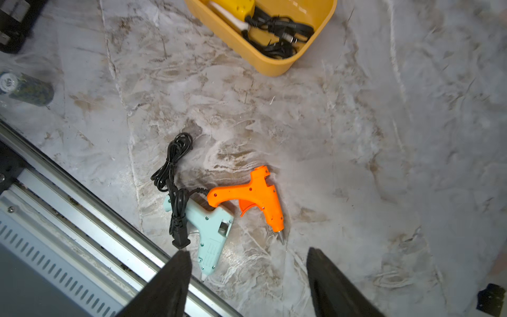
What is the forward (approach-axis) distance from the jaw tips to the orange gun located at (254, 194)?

169 mm

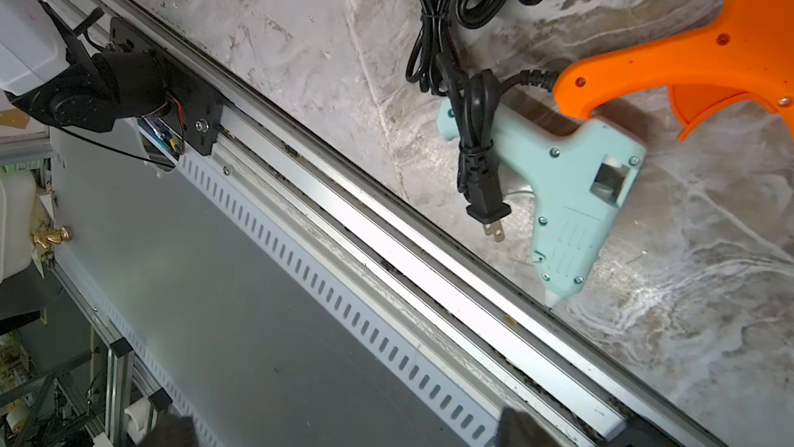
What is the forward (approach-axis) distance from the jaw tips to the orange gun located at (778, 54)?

121 mm

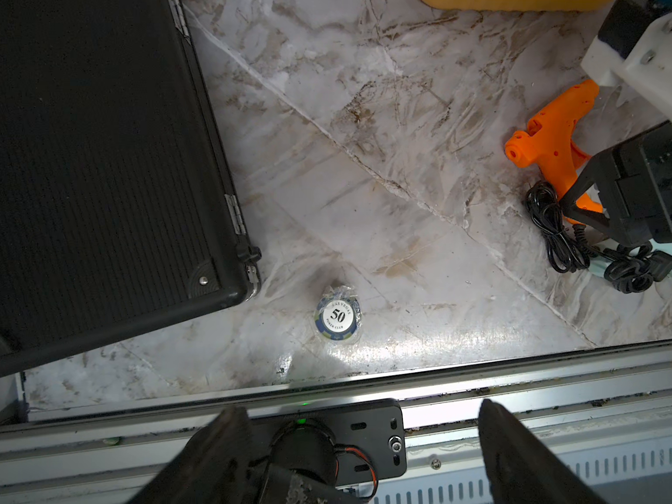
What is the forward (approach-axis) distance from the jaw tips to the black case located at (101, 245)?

132 mm

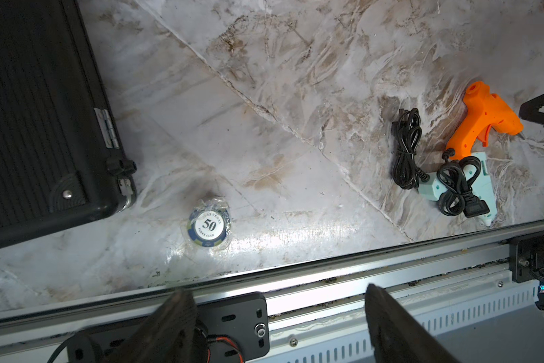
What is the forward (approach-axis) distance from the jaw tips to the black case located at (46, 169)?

86 mm

